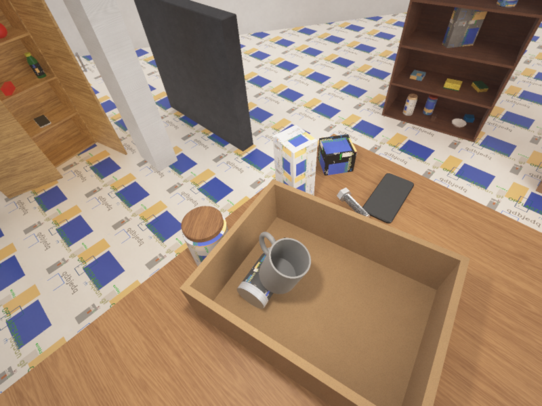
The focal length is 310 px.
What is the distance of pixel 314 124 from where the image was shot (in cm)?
223.1

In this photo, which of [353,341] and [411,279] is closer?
[353,341]

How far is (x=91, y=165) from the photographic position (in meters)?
2.079

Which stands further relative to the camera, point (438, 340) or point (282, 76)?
point (282, 76)

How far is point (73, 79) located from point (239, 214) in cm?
164.8

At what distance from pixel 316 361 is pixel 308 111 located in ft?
6.748

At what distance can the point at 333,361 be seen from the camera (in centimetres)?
53.8

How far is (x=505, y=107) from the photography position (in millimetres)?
2224

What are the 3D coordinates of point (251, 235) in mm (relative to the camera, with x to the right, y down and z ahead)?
(-42, 70, 665)

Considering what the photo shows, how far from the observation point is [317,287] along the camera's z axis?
62.9 centimetres

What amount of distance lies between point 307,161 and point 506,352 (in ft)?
1.642

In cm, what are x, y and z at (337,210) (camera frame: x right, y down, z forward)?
(13.2, 1.4, 61.0)

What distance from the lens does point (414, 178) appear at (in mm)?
817

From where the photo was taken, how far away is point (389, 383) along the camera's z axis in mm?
512

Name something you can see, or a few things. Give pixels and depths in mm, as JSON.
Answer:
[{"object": "phone", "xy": [388, 197], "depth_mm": 767}, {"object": "jar", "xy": [202, 231], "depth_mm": 580}, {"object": "box", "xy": [337, 154], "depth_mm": 790}]

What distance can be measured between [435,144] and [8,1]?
2.547 metres

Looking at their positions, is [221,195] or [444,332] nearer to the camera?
[444,332]

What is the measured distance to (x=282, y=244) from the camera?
0.559 meters
